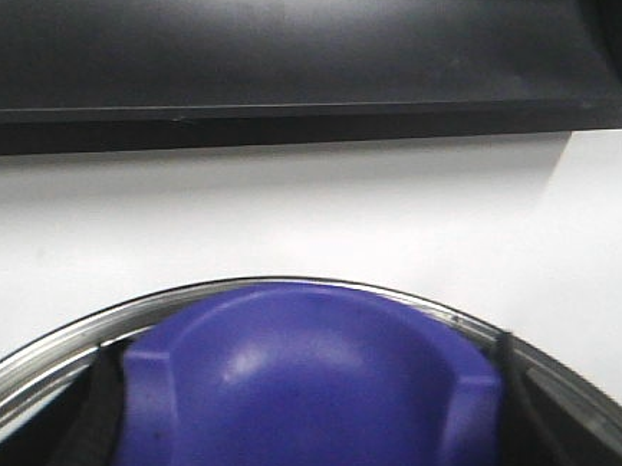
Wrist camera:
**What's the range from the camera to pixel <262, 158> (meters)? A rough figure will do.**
0.44

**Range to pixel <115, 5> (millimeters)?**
341

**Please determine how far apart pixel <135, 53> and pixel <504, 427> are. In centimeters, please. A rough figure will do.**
30

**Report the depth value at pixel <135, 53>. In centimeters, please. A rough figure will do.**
34

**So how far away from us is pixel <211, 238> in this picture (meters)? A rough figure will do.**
0.44

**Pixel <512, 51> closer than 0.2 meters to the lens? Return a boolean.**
False

